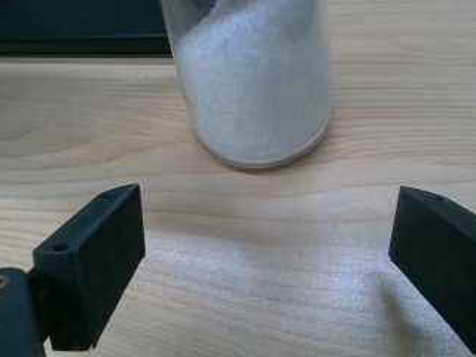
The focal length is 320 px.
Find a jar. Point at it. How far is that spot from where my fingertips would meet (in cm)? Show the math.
Where the fingertips would meet: pixel (264, 197), depth: about 11.2 cm
Jar: pixel (249, 43), depth: about 12.3 cm
Ahead = object depth - fingertip depth = 12.3 - 11.2 = 1.1 cm
Right of the fingertips: about -0.5 cm
Down from the fingertips: about -5.8 cm
Total distance = sqrt(ahead^2 + right^2 + down^2) = sqrt(1.1^2 + (-0.5)^2 + (-5.8)^2) = 5.9 cm
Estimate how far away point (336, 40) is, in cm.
23.6
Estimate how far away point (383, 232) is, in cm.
13.9
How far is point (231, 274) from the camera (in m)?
0.138
